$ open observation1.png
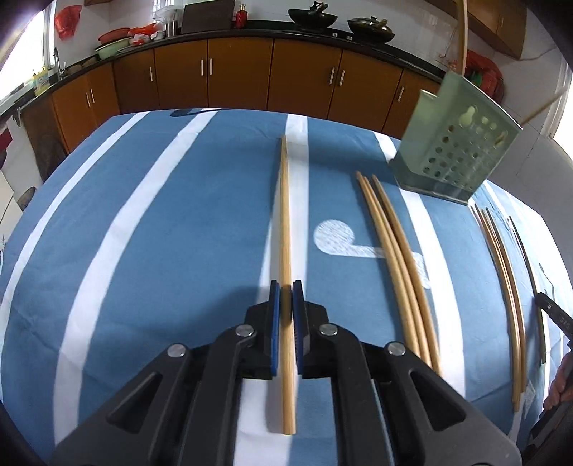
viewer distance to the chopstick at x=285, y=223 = 162 mm.
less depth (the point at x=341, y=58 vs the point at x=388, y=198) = The point at x=388, y=198.
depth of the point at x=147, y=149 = 212 mm.
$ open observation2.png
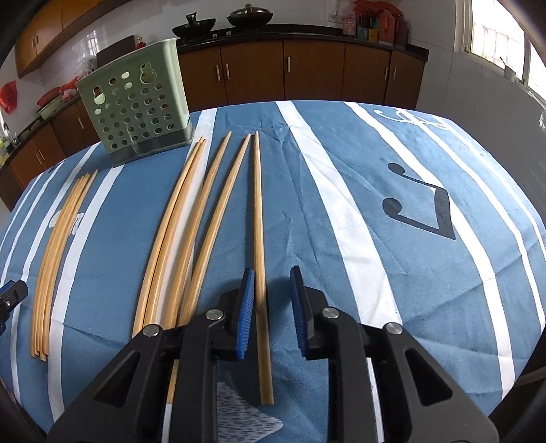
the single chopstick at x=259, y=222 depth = 160 mm.
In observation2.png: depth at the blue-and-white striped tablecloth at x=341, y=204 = 173 mm.
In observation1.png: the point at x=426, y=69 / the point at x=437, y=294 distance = 1596 mm.
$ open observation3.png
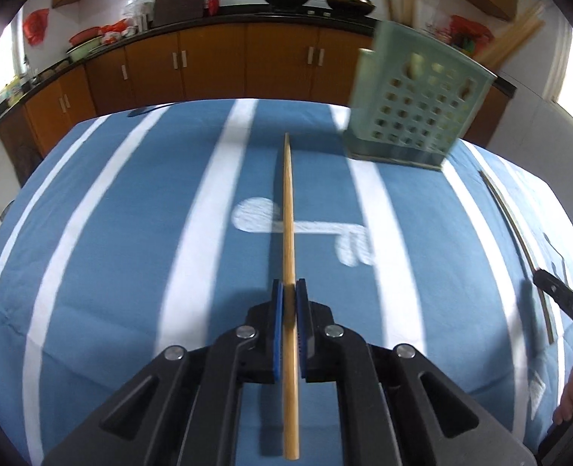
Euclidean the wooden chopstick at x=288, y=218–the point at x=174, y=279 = 86 mm.
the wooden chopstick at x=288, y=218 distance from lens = 158 mm.
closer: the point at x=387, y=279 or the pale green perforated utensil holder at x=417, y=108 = The point at x=387, y=279.
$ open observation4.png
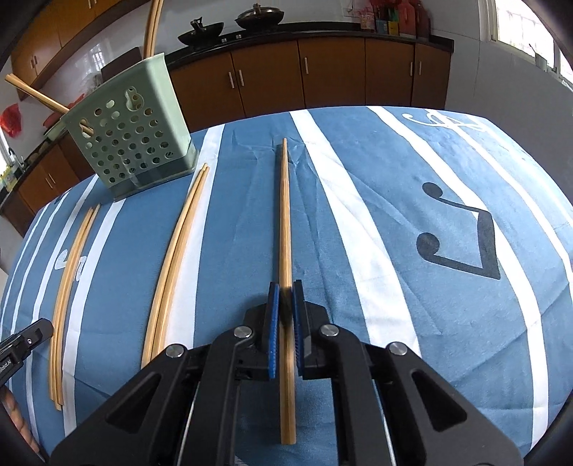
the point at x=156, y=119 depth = 175 mm.
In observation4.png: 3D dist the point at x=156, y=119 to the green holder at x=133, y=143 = 42 mm.
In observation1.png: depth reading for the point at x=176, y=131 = 241 mm.
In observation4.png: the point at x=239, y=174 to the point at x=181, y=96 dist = 1276 mm.
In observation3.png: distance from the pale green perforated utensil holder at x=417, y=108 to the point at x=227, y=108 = 234 mm.
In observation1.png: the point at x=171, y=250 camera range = 140 mm.
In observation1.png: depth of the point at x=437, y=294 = 144 mm.
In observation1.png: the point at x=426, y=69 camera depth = 915 mm.
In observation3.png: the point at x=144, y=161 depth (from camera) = 202 mm.
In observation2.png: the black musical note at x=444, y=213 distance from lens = 163 mm.
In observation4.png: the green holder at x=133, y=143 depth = 186 mm.
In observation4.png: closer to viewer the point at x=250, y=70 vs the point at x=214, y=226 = The point at x=214, y=226.
